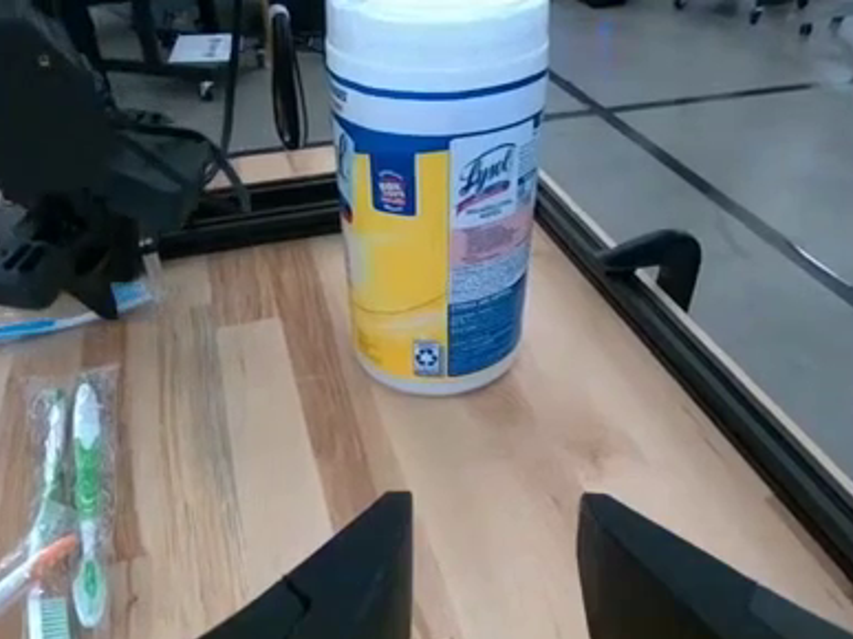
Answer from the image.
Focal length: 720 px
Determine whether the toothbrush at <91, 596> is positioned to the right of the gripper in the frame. No
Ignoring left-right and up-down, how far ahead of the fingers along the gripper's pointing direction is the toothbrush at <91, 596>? Close to 0.177 meters.
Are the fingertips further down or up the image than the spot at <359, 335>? In the image, the fingertips appear further down.
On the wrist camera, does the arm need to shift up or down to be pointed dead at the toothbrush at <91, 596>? Head down to aim at the toothbrush at <91, 596>.
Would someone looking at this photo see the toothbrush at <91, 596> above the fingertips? No.
